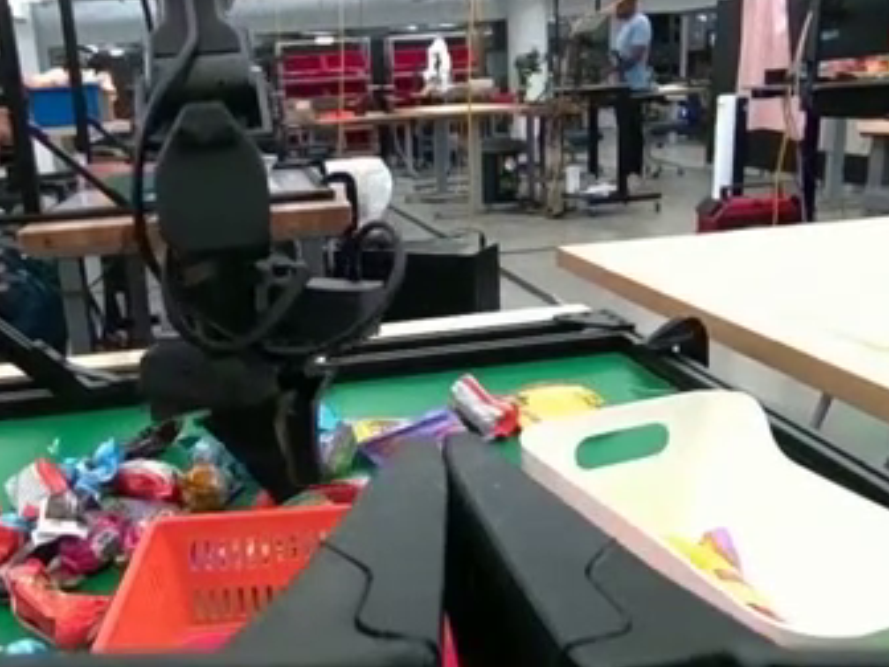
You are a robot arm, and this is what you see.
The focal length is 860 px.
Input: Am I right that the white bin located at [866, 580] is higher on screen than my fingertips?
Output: No.
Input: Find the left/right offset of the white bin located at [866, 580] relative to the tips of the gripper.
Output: About 21.8 centimeters to the right, I think.
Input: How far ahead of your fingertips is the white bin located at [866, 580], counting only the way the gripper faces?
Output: Still 22.2 centimeters.
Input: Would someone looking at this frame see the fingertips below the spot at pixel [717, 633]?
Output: No.
